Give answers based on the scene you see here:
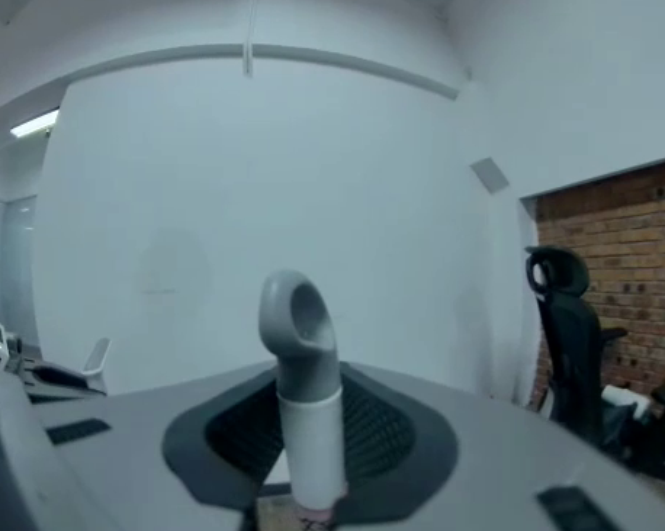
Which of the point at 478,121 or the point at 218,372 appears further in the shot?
the point at 478,121

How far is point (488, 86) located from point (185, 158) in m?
1.675

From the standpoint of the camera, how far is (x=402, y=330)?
0.937 meters

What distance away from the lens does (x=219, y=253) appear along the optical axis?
0.718m

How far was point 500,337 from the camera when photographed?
3.620ft

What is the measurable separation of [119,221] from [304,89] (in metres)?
0.941

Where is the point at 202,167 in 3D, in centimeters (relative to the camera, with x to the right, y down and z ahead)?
(-48.2, -36.2, 68.8)

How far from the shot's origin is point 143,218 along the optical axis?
0.627 meters

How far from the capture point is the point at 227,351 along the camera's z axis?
72.8 centimetres

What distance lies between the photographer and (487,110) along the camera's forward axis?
38.47 inches

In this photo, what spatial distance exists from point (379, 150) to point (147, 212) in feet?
3.240

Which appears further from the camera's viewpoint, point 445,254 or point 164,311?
point 445,254

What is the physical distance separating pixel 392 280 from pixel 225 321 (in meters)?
0.679

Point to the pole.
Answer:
[314, 444]

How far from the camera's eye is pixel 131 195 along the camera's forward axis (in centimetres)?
60.8

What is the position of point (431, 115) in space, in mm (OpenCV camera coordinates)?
(561, -816, 1005)

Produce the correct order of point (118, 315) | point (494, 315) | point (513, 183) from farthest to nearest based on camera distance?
point (494, 315), point (513, 183), point (118, 315)

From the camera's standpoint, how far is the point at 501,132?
0.946m
